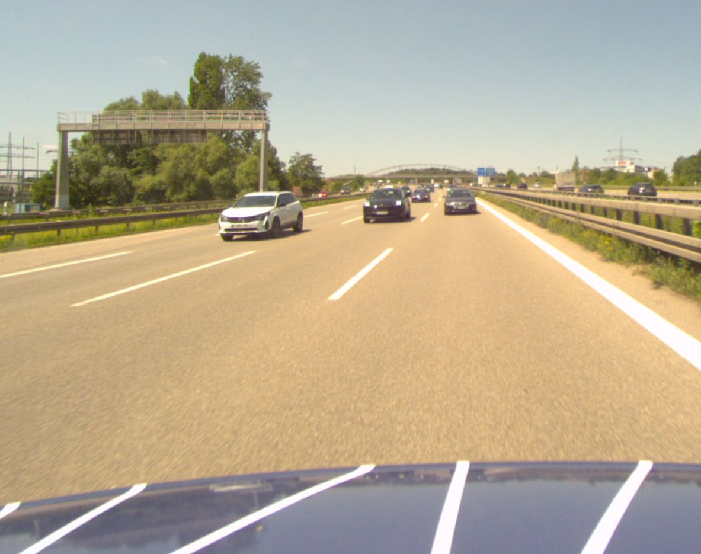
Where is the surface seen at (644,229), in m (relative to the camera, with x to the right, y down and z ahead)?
(5.87, -0.87, 9.83)

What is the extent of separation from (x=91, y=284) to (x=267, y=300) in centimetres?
467

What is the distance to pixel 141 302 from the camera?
968cm

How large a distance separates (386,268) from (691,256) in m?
6.25

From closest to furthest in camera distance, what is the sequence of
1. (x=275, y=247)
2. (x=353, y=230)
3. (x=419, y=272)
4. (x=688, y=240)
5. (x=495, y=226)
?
(x=688, y=240) < (x=419, y=272) < (x=275, y=247) < (x=495, y=226) < (x=353, y=230)

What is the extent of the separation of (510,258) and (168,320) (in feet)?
22.5

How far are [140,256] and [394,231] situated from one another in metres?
8.55

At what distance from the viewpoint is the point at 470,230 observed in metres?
19.1

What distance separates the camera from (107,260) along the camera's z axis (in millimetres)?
16364

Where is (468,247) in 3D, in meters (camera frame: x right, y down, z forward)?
(3.20, -0.74, 14.14)

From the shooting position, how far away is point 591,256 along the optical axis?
36.1 ft

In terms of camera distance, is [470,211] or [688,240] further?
[470,211]

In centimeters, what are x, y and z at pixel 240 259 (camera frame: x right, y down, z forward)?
(-260, -53, 1473)

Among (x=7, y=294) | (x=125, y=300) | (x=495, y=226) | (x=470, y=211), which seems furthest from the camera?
(x=470, y=211)

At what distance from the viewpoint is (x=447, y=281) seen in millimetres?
9486

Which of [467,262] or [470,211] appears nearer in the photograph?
[467,262]

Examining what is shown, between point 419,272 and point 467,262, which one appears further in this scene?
point 467,262

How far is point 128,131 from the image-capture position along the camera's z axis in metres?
49.3

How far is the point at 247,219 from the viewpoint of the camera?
18.9m

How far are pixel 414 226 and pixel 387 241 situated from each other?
5.72 meters

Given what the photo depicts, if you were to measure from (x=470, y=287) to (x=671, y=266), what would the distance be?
11.9 ft

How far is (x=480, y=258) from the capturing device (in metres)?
12.0

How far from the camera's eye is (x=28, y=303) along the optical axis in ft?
33.7
